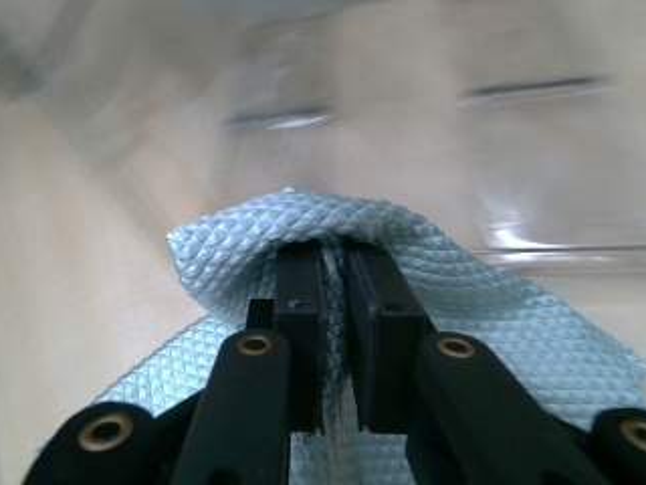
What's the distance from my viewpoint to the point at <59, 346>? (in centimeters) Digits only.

14.3

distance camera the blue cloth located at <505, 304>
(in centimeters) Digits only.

10.6

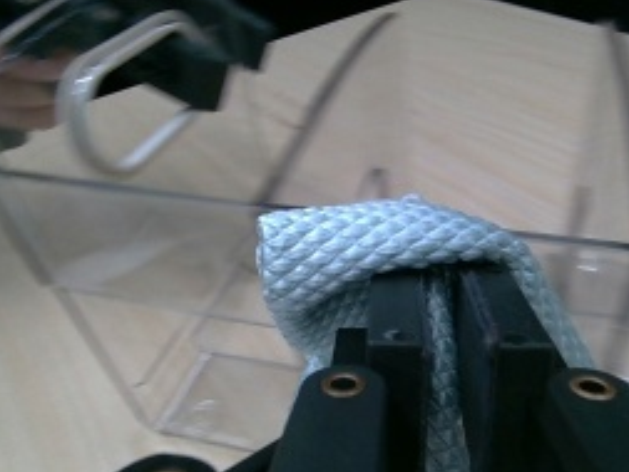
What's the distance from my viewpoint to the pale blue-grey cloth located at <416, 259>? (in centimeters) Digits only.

9.1

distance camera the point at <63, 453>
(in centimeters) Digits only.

22.2

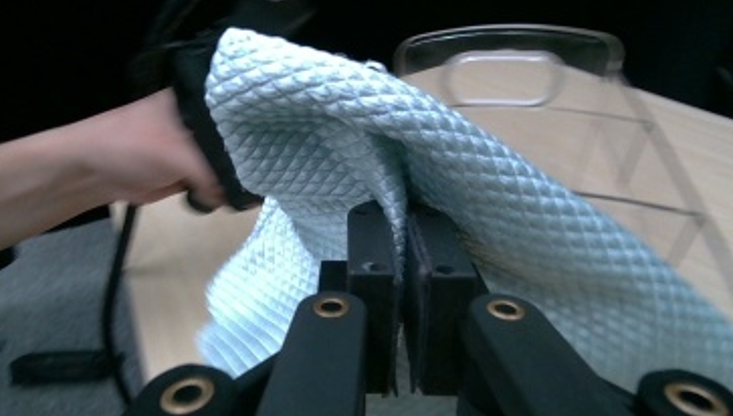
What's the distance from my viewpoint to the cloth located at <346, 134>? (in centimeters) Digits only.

8.8

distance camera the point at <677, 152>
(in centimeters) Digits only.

44.0

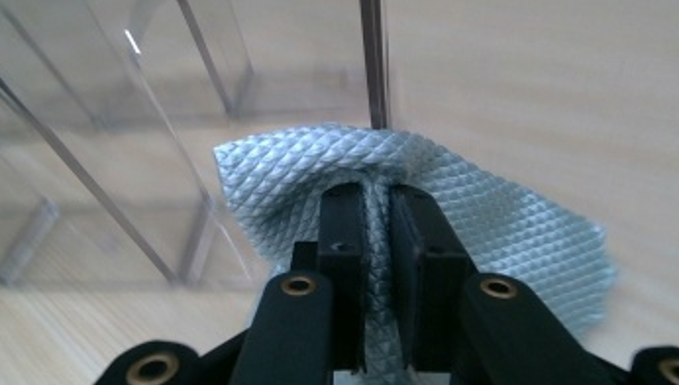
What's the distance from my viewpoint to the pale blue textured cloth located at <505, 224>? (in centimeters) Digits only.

11.4

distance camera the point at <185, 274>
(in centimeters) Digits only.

16.5

